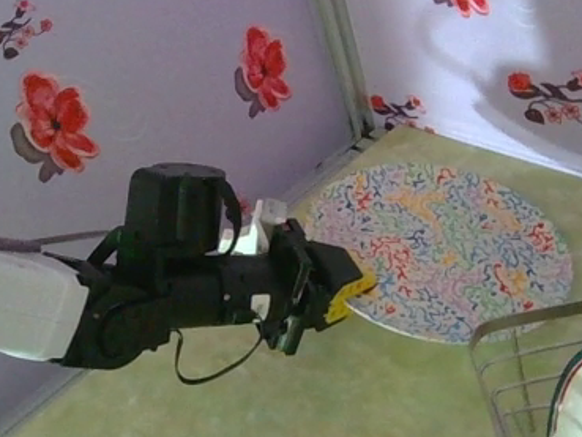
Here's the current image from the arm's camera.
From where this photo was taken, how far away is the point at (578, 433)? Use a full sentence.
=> The distance between the lens and the point at (578, 433) is 400 mm.
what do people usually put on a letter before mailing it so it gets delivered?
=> a postage stamp
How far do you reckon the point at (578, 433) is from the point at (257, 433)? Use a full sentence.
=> The direct distance between the point at (578, 433) and the point at (257, 433) works out to 267 mm.
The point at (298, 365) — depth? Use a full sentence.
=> From the lens, the point at (298, 365) is about 595 mm away.
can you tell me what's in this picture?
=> a black robot gripper with something yellow at its tip reaches toward a round, colorful squiggle-patterned disc on a greenish surface, with a wire rack at the right and flowered walls behind.
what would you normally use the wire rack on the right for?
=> it's normally used for holding dishes or other items, often while they dry.
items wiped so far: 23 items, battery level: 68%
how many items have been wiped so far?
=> 23 items
